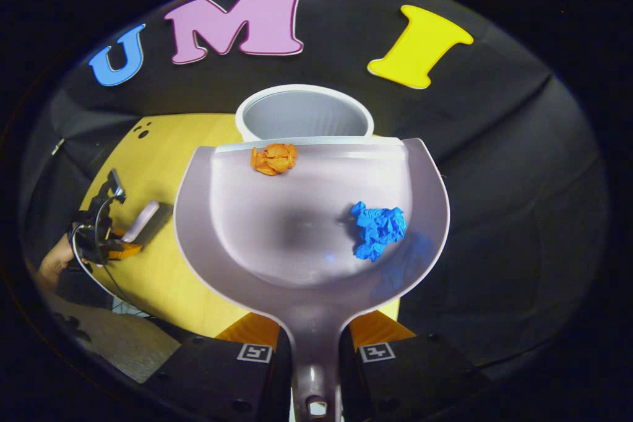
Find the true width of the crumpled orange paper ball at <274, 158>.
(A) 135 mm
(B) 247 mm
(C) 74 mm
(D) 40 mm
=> D
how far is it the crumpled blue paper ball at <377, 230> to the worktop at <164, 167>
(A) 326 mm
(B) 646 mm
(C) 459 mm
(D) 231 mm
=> B
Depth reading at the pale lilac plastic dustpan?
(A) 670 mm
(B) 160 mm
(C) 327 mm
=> B
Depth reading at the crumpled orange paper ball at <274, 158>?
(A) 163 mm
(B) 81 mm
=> A
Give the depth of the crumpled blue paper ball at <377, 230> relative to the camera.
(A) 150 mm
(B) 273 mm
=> A
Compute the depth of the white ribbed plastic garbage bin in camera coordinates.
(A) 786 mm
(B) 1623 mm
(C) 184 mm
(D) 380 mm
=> D
